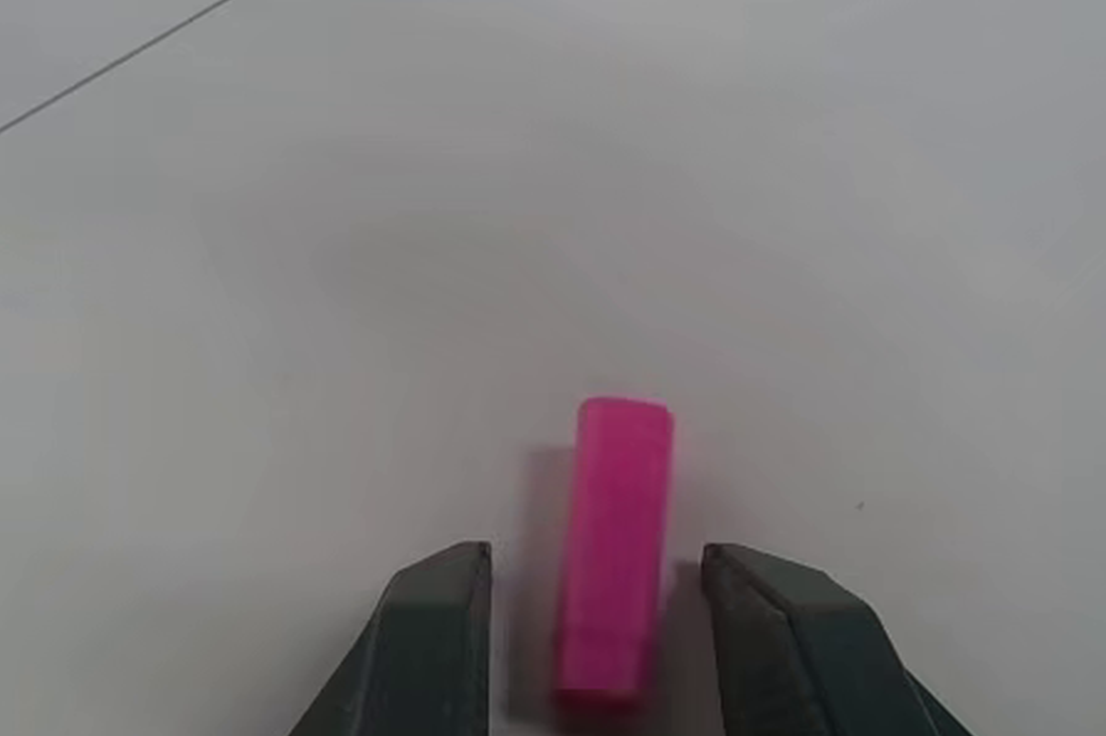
[INFO] true length of the bright pink cap at column 625, row 435: 3.1 centimetres
[INFO] the bright pink cap at column 625, row 435 camera distance: 9.7 centimetres
